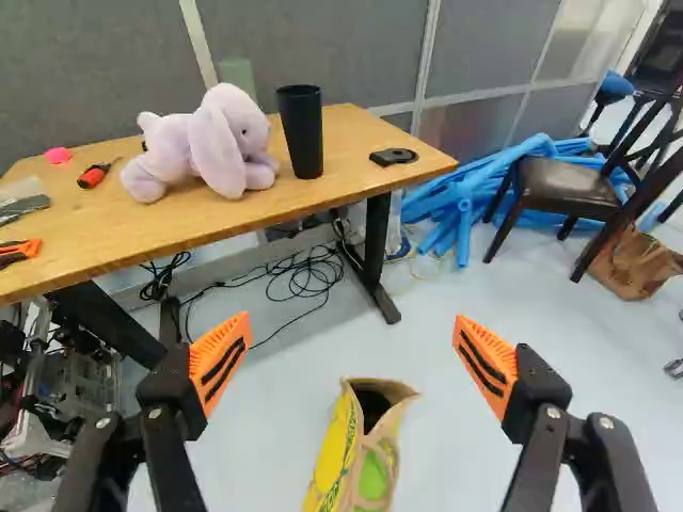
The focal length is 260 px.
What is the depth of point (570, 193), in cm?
105.9
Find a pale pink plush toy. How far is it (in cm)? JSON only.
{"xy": [217, 143], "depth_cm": 43.6}
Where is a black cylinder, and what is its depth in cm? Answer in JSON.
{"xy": [300, 104], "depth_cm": 44.7}
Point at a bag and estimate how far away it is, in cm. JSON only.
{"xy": [354, 479], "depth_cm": 54.0}
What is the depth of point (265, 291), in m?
1.238
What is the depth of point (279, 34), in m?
0.829
